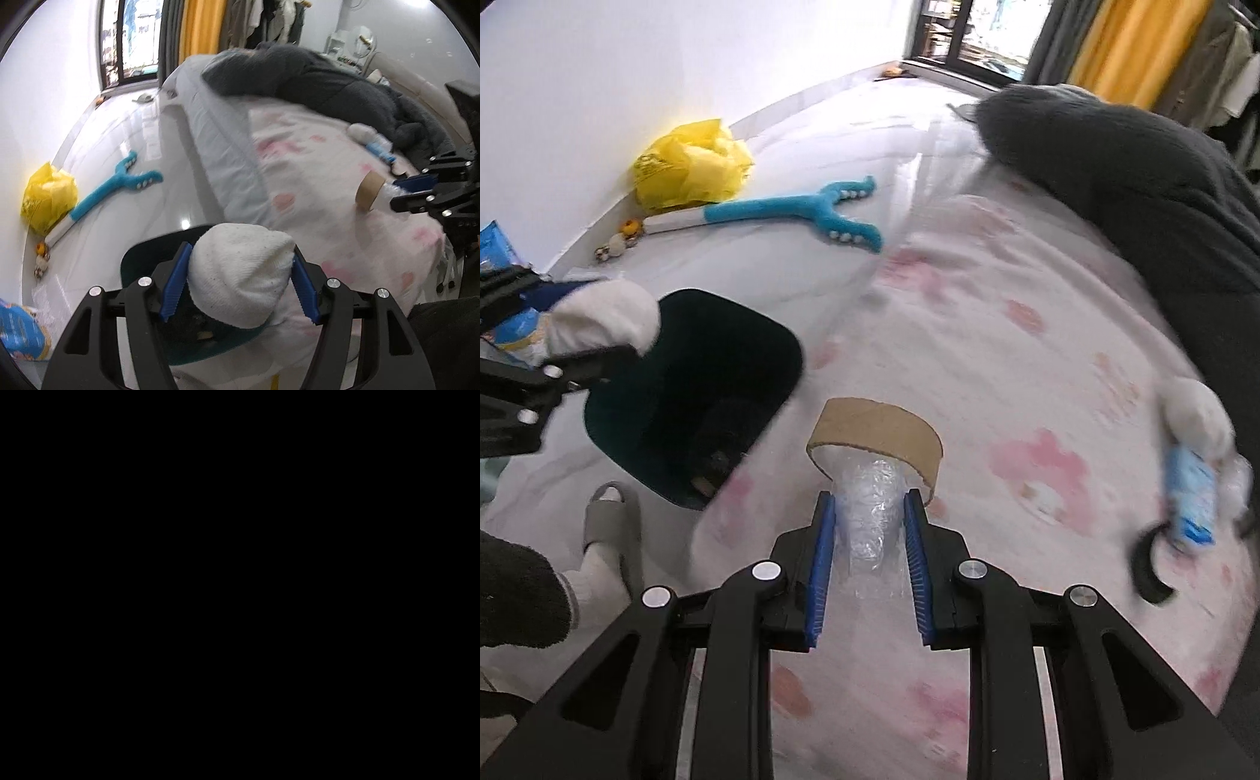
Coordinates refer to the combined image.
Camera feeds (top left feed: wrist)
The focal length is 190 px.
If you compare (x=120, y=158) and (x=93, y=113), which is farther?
(x=93, y=113)

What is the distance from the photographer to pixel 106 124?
3.427 ft

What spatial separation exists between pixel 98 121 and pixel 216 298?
1.63m

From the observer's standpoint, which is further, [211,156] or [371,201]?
[211,156]

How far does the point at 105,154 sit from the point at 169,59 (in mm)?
1178

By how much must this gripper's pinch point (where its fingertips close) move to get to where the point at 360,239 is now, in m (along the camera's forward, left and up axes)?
(0.041, -0.135, -0.010)

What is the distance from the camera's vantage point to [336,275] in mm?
174

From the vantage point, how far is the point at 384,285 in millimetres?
140

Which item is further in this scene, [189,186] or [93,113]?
[93,113]

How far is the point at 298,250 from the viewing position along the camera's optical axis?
4.03 inches

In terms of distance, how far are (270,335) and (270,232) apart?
25.3 centimetres

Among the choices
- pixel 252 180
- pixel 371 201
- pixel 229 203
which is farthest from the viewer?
pixel 229 203

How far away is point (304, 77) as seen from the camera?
0.36 m

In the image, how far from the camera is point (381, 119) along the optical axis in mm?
360

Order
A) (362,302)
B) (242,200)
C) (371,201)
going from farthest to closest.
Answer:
(242,200), (371,201), (362,302)

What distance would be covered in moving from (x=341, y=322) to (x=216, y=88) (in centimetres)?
46.6

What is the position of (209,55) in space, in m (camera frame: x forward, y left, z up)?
(0.895, 0.190, 0.903)

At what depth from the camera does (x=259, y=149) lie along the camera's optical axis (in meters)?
0.28

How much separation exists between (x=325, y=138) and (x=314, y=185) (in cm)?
12.2

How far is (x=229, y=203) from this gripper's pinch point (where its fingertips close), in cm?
28.4

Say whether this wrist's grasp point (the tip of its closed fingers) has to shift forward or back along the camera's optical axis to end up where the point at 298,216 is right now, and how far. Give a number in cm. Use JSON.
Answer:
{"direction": "forward", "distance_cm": 9.0}

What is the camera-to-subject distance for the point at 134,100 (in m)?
1.33

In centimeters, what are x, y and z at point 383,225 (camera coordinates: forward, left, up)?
(17.6, -17.9, -3.3)

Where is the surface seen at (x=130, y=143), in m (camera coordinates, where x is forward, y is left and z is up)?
(0.910, 0.636, 0.324)

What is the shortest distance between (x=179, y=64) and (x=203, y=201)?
1.55 m

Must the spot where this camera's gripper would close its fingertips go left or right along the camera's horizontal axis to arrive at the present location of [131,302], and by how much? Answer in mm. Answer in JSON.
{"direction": "left", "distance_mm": 42}

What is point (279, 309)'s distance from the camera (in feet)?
0.76
